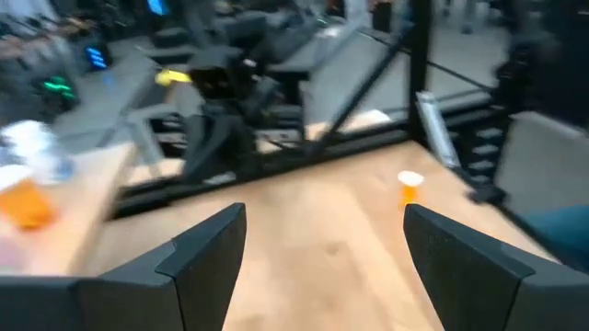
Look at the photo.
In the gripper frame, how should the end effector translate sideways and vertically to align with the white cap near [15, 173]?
left 31.7 centimetres, down 5.9 centimetres
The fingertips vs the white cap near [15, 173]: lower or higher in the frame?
lower
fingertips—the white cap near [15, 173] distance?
38.0 centimetres
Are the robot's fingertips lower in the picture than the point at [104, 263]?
no
